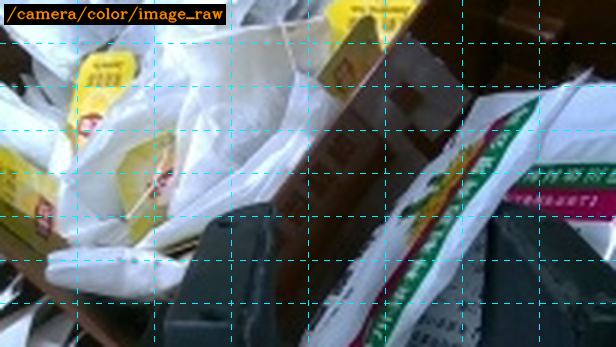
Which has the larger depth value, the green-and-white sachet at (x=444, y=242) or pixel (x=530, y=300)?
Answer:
The green-and-white sachet at (x=444, y=242), by depth.
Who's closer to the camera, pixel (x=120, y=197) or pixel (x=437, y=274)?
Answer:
Pixel (x=437, y=274) is closer to the camera.
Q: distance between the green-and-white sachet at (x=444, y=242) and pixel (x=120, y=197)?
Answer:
Straight line: 73 millimeters.
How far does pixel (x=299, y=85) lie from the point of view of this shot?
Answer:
Pixel (x=299, y=85) sits about 144 millimeters away.
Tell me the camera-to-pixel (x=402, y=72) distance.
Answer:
It's 154 millimeters away.
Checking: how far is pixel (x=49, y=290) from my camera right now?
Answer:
Around 142 millimeters.
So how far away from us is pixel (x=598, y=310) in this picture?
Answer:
It's roughly 69 millimeters from the lens.
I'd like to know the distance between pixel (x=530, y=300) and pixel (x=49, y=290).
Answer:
roughly 101 millimeters
